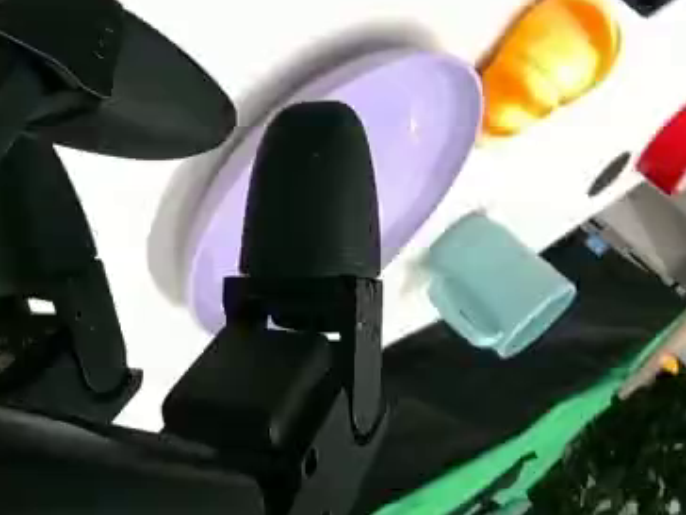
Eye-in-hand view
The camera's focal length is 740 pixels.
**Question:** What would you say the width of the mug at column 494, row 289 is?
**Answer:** 89 millimetres

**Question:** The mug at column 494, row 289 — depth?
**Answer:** 571 millimetres

